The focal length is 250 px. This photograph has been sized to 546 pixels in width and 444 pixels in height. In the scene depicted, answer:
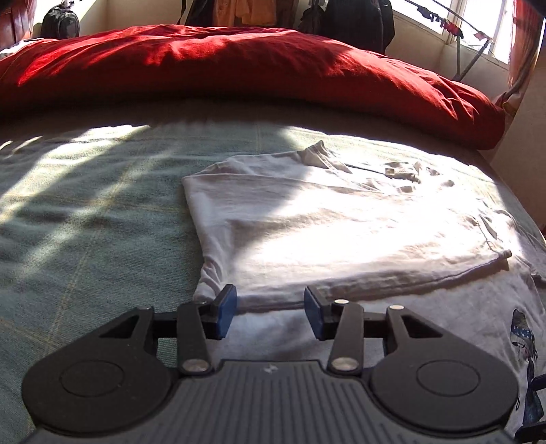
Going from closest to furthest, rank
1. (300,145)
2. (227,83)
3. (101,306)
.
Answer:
(101,306) → (300,145) → (227,83)

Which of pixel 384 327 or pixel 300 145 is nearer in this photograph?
pixel 384 327

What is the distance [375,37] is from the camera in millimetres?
958

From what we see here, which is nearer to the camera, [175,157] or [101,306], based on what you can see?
[101,306]

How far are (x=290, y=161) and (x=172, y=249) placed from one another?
18.4 centimetres

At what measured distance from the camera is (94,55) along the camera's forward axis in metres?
0.347

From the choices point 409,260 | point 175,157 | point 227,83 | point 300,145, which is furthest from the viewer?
point 227,83

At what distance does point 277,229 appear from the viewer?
0.222 metres

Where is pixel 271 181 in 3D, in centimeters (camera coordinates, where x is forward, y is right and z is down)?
(26.7, 0.1, -5.2)

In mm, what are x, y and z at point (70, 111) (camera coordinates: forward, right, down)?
(375, -431, -256)

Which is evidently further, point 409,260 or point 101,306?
point 409,260

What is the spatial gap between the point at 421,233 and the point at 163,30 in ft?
2.865

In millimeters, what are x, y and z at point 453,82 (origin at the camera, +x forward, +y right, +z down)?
(624, 668, -541)

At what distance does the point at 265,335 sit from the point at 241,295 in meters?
0.032

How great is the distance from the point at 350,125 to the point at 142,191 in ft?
1.266

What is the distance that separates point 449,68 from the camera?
5.257ft

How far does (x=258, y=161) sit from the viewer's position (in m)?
0.293

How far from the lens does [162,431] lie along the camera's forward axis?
0.036 meters

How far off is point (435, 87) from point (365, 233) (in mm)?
642

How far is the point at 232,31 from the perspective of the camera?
629 mm

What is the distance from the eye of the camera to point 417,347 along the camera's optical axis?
6.1 cm

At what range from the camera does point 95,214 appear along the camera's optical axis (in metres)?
0.211

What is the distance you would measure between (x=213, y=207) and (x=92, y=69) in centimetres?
44.6
